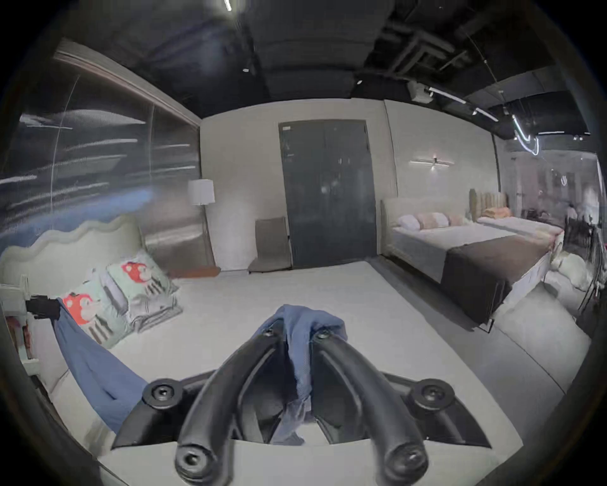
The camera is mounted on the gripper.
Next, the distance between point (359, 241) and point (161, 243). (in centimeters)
286.4 cm
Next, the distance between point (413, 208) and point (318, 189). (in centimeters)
159.0 cm
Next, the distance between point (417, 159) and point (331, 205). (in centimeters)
185.1 cm
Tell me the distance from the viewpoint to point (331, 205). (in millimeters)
2783 mm
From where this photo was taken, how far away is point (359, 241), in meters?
2.935 m
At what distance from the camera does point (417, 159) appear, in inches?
101.4 in
